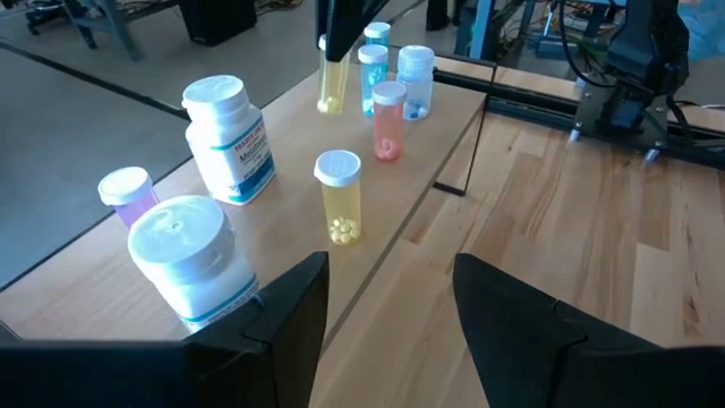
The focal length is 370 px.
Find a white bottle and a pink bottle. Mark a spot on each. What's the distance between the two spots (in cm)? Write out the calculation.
White bottle: pixel (224, 130), depth ≈ 23.6 cm
Pink bottle: pixel (389, 91), depth ≈ 27.6 cm
Offset in the image plane ≈ 11.5 cm
Depth offset = 27.6 - 23.6 = 4.0 cm
Total distance = √(offset in the image plane² + depth offset²) = √(11.5² + 4.0²) = 12.2 cm
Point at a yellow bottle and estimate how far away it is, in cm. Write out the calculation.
Position in the image: (338, 162)
Edge pixels: (323, 197), (359, 197)
Span in pixels = 359 - 323 = 36 px
Real span ≈ 2.2 cm
Depth = focal length × real span / span in pixels = 370 × 2.2 / 36 = 22.6 cm
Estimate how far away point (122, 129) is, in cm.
215.6
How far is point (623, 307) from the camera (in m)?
0.370
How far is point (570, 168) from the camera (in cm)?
52.8
